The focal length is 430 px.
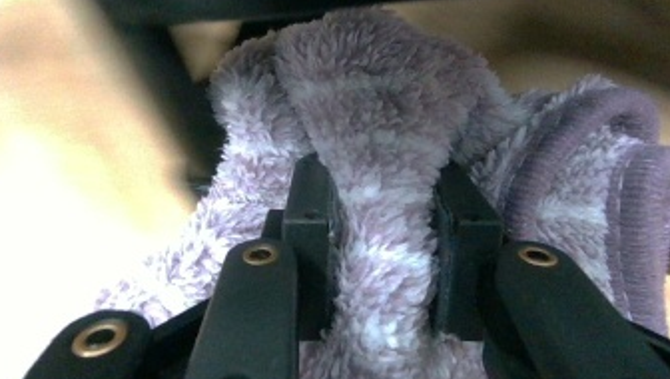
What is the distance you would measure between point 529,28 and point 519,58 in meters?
0.016

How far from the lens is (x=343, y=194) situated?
90 mm

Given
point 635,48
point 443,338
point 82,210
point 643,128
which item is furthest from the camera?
point 635,48

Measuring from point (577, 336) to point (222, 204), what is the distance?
0.243 feet

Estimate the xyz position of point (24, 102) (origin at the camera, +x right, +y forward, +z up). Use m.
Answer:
(-0.115, 0.156, 0.032)

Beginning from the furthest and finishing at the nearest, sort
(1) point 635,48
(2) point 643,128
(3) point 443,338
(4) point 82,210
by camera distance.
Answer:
(1) point 635,48
(4) point 82,210
(2) point 643,128
(3) point 443,338

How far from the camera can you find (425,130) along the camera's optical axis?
3.69 inches

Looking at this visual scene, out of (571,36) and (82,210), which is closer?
(82,210)

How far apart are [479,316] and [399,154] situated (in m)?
0.035

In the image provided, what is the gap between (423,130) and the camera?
94mm

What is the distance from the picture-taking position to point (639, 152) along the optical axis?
10.0 centimetres

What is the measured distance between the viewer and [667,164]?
0.318 feet

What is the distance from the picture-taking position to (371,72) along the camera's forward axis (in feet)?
0.324

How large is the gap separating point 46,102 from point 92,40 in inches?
1.30

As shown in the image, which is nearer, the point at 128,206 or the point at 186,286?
the point at 186,286

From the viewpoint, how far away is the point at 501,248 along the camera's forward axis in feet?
0.245

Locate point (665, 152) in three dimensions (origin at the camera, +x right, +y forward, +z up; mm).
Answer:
(75, 98, 8)

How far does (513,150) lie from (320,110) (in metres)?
0.045

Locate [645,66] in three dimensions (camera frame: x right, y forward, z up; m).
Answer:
(0.113, 0.156, 0.045)

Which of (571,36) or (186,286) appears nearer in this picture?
(186,286)

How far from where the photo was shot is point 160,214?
131 millimetres

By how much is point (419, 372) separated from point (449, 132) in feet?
0.163

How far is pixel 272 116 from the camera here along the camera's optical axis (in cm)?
10.1
